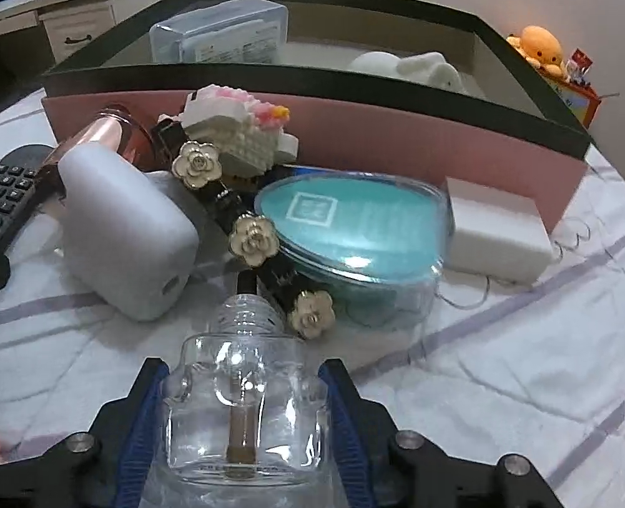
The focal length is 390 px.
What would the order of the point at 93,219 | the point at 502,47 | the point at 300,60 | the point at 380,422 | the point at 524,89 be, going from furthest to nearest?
the point at 300,60 > the point at 502,47 > the point at 524,89 > the point at 93,219 > the point at 380,422

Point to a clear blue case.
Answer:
(217, 32)

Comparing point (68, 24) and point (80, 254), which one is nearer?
point (80, 254)

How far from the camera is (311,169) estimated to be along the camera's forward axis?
0.530ft

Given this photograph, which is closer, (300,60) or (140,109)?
(140,109)

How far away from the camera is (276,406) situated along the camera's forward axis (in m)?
0.092

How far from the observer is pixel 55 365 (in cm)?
11.2

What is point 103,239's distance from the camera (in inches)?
4.43

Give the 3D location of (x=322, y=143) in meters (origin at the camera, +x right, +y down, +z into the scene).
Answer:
(0.006, -0.049, 0.169)

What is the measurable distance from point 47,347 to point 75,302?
22 millimetres

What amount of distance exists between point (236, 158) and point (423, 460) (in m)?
0.111

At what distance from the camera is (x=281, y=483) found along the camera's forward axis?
86 millimetres

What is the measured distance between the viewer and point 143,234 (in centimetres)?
11.1

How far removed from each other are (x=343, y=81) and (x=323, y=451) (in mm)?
135

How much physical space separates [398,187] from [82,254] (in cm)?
12.1

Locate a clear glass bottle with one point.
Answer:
[244,419]

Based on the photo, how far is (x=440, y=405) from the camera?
0.118m

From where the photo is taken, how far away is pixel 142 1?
910 mm

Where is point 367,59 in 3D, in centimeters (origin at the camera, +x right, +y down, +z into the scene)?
(3.5, -10.9, 19.7)
